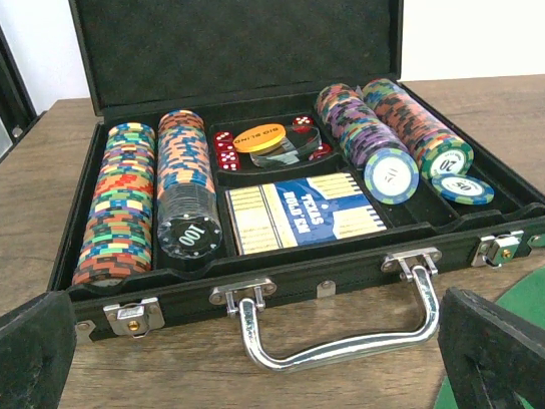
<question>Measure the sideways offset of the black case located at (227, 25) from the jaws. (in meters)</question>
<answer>0.024 to the left</answer>
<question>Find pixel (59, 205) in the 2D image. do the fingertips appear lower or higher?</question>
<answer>lower</answer>
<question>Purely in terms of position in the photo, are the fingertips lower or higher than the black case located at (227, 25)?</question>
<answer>lower</answer>
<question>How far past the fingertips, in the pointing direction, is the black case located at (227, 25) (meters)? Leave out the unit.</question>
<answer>0.305</answer>
